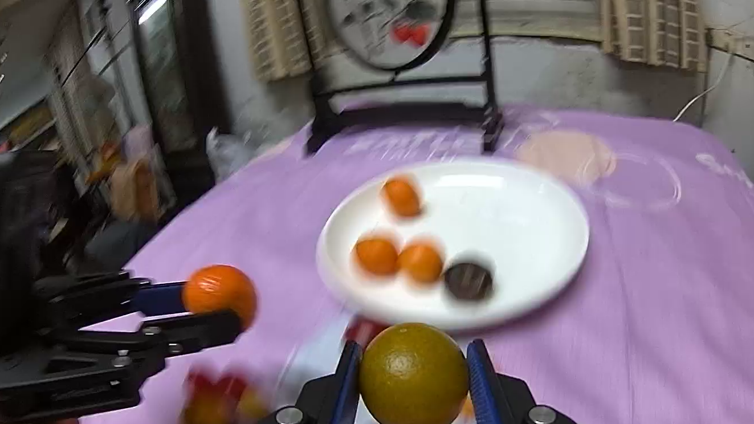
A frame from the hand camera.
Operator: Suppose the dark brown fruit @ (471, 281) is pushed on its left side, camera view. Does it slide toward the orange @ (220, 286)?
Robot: no
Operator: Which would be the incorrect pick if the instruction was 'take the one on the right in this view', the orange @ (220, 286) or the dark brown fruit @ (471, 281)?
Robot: the orange
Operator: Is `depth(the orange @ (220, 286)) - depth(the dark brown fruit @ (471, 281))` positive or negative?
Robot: negative
